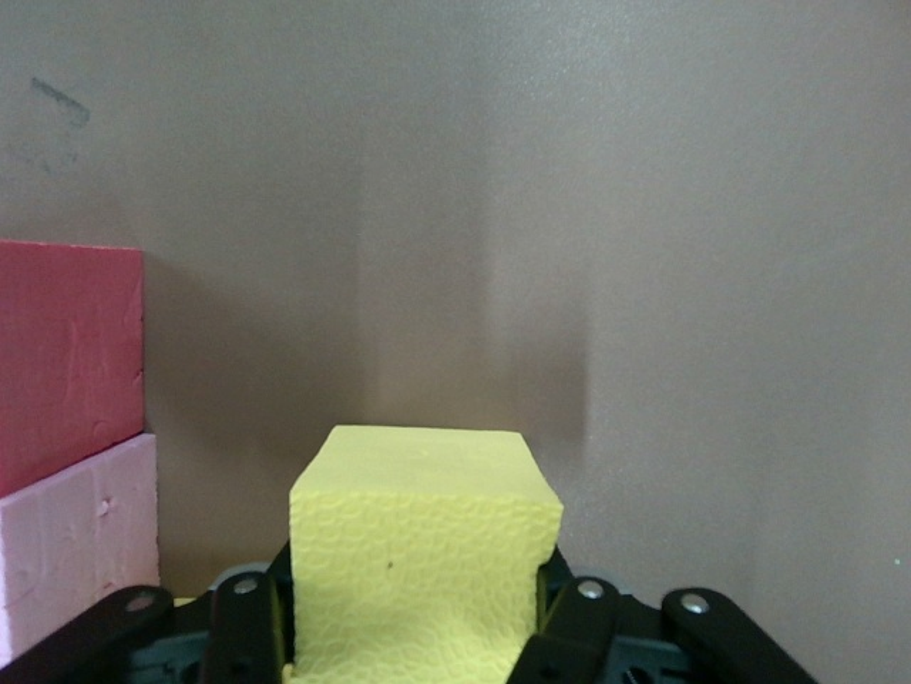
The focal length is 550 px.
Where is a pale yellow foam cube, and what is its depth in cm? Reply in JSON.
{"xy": [424, 527], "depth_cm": 11.9}
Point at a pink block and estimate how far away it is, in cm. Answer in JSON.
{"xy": [71, 299], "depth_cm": 14.6}
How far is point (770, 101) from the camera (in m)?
0.165
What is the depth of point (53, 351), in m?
0.141
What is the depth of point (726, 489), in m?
0.180
